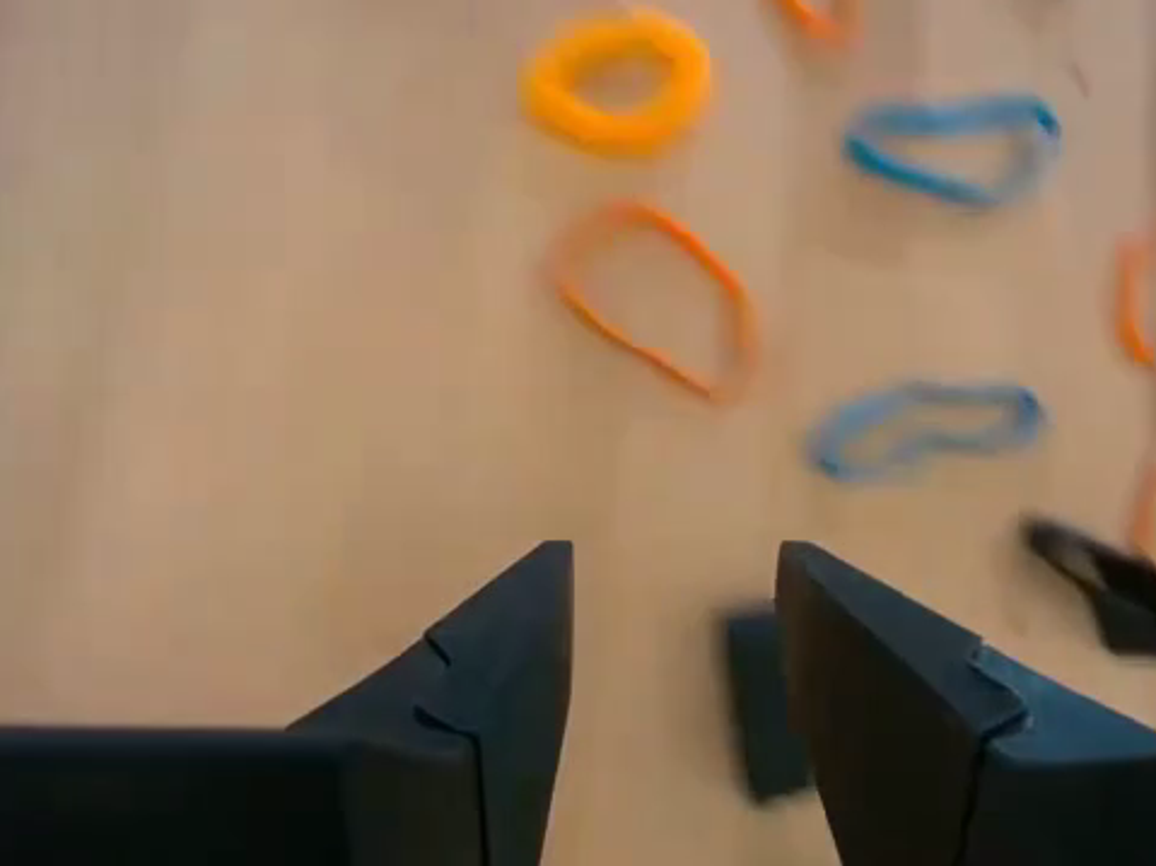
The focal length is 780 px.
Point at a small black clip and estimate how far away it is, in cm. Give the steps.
Pixel: (761, 700)
Opposite edges: (740, 611), (781, 798)
Apparent size = sqrt((781 - 740)^2 + (798 - 611)^2) = 191 px
True size ≈ 5.2 cm
Distance from the camera = focal length * true size / apparent size = 780 * 5.2 / 191 = 21.2 cm
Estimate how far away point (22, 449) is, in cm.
20.5
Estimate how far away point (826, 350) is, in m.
0.252
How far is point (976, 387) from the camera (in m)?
0.260
